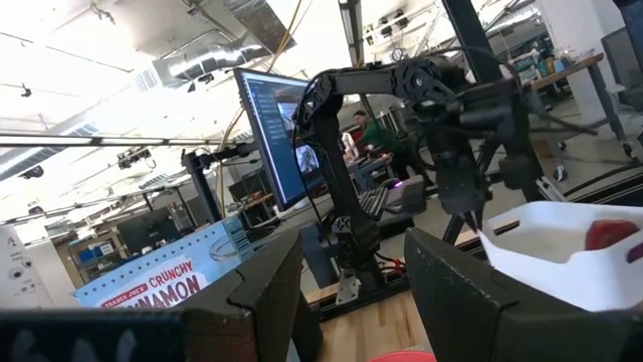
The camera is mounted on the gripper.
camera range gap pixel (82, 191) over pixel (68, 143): 1.6 m
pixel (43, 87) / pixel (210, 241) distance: 4.0 m
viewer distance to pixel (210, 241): 0.4 m
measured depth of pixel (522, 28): 4.4 m
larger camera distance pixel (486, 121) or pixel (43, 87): pixel (43, 87)
